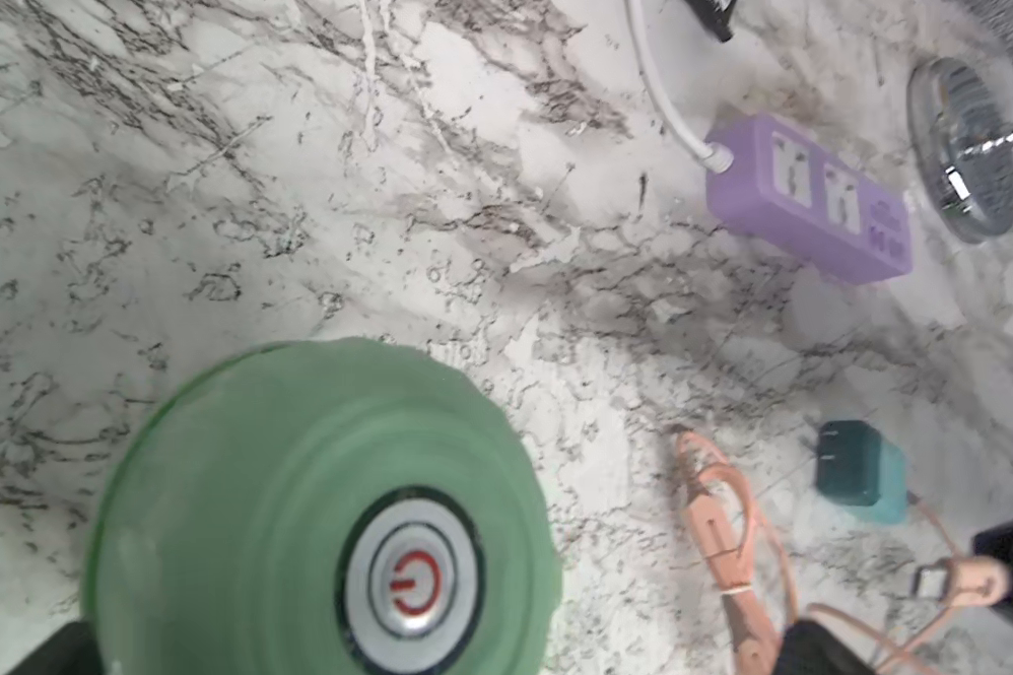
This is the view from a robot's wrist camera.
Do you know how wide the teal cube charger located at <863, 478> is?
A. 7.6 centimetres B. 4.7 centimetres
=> B. 4.7 centimetres
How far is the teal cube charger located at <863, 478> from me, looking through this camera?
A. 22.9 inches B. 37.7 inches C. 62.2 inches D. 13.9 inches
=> D. 13.9 inches
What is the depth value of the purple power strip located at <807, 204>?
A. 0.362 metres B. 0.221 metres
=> A. 0.362 metres
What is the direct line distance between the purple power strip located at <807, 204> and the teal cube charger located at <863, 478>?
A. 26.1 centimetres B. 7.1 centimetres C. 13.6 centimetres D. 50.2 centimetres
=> C. 13.6 centimetres
